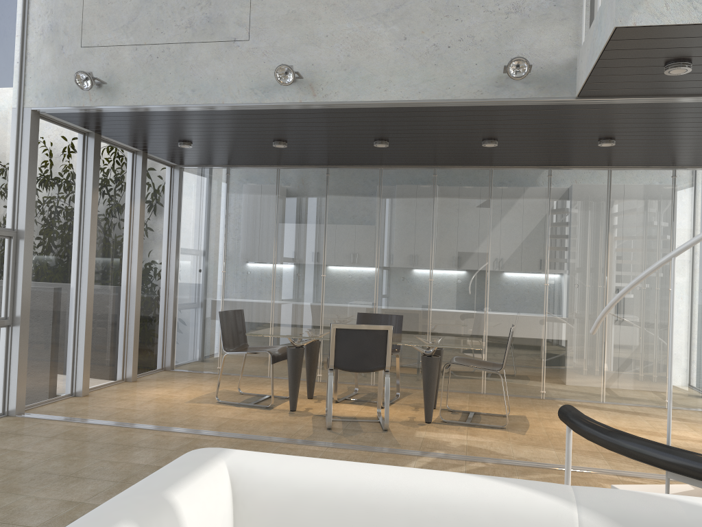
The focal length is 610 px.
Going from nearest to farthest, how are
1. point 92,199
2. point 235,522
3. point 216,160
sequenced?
point 235,522
point 92,199
point 216,160

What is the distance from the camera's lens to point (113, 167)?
6763 millimetres

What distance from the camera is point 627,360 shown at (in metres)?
6.88

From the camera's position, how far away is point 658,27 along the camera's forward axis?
318 cm

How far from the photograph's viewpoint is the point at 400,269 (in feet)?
24.3

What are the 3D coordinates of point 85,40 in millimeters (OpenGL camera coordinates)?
(-2293, 1920, -5247)

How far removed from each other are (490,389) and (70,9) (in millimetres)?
5830

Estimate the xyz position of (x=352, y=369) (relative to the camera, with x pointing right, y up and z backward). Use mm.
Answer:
(9, -923, -5299)

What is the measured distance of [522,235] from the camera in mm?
7134

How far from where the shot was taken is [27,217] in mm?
5340

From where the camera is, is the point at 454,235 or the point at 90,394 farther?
the point at 454,235

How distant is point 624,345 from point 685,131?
8.70 ft

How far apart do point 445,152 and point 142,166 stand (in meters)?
3.52

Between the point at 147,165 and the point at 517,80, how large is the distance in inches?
180

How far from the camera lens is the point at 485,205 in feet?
23.8

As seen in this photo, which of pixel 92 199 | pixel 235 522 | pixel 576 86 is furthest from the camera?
pixel 92 199

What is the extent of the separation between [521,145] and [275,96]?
258 cm

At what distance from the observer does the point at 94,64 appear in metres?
5.22

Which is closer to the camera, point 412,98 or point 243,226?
point 412,98

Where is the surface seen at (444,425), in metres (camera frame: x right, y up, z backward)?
(0.86, -1.48, -5.57)

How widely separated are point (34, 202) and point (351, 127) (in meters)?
2.91

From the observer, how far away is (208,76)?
197 inches

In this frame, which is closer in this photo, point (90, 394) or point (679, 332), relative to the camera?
point (90, 394)
